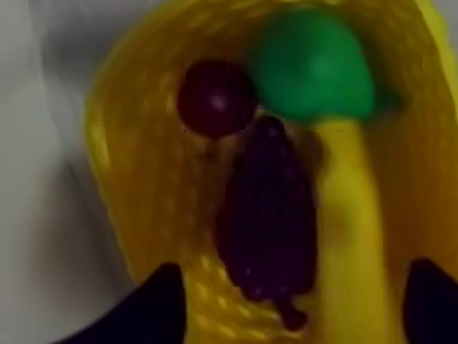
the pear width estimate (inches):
3
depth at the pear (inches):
10
